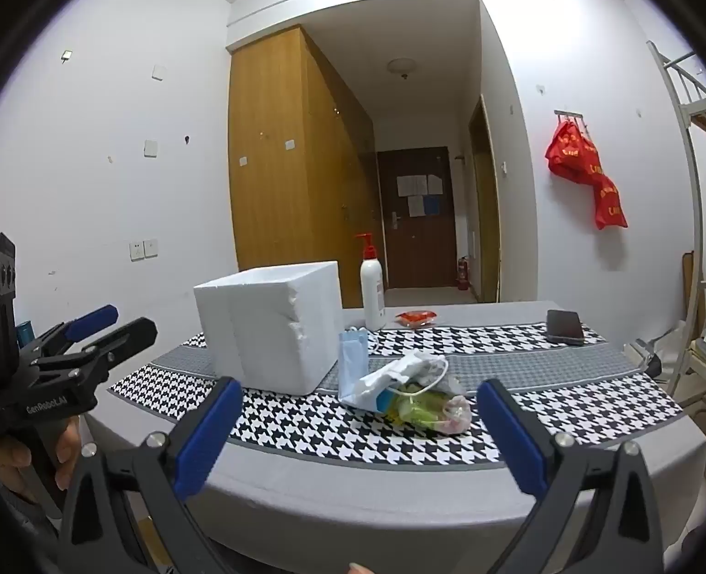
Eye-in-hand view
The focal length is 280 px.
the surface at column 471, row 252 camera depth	3.5 m
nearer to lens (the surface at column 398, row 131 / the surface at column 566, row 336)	the surface at column 566, row 336
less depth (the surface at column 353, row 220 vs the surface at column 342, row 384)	the surface at column 342, row 384
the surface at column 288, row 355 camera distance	0.4 m
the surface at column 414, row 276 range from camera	4.1 m
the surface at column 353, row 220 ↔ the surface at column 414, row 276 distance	1.8 m
